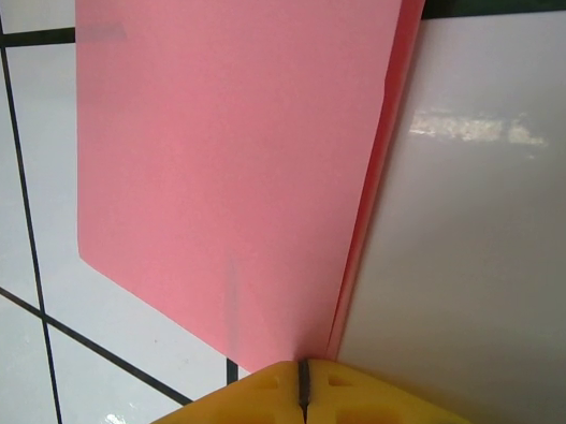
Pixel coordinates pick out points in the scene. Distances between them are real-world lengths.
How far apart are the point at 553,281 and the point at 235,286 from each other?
0.065 meters

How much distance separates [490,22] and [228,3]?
0.050m

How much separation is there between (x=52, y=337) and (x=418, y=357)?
150mm

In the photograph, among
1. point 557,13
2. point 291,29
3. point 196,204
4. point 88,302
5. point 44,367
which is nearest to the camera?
point 557,13

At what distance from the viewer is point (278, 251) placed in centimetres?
9.0

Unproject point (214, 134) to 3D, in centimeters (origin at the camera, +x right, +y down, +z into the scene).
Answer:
(-1.5, -1.7, 9.5)

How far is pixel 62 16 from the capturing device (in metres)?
0.119

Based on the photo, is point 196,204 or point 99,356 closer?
point 196,204

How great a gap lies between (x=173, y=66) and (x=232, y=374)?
77 mm

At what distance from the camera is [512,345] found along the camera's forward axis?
0.066m

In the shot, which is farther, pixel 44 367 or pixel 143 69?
pixel 44 367

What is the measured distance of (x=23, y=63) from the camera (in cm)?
13.7

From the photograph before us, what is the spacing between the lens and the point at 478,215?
66 millimetres

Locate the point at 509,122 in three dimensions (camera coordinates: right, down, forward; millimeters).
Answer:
(33, -13, 61)

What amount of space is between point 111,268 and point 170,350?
32mm

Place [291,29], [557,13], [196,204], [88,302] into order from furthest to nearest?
[88,302] → [196,204] → [291,29] → [557,13]

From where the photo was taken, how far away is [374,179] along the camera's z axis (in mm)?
75

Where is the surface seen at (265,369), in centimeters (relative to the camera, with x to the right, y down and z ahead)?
(-0.3, 3.1, 8.3)

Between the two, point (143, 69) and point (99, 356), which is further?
point (99, 356)

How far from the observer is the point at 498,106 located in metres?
0.061

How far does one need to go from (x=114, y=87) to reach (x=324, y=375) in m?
0.088

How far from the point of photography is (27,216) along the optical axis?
0.158 m

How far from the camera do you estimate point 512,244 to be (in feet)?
0.208
